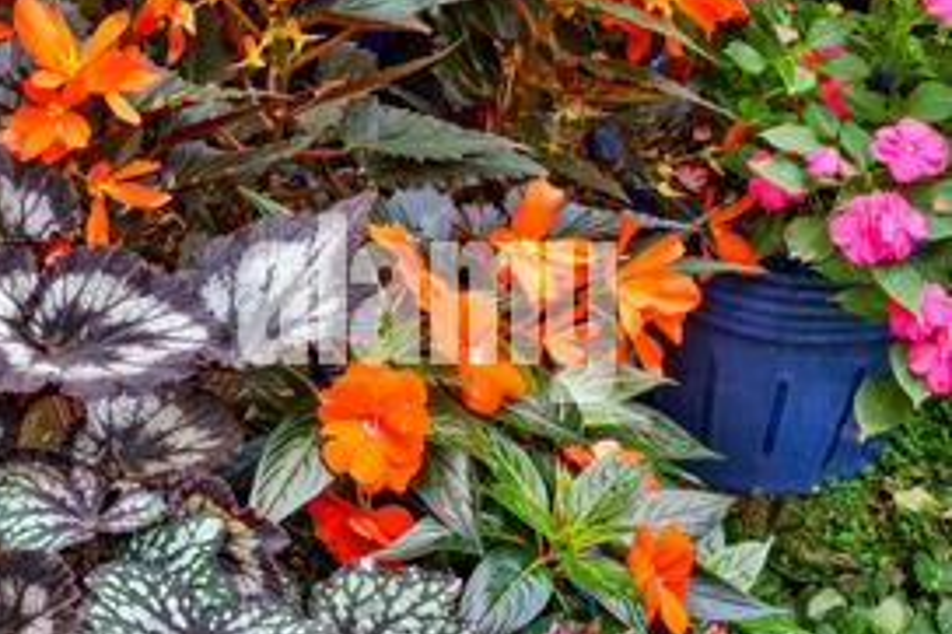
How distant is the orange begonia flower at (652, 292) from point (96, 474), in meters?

They're about 0.338m apart.

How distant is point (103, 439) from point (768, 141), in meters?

They're about 0.564m apart.

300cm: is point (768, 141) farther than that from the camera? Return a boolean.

false

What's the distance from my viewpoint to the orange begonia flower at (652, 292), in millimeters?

Somewhere near 1592mm.

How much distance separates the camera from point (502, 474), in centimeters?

Estimated at 158.0cm.

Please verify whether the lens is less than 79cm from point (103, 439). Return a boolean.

false

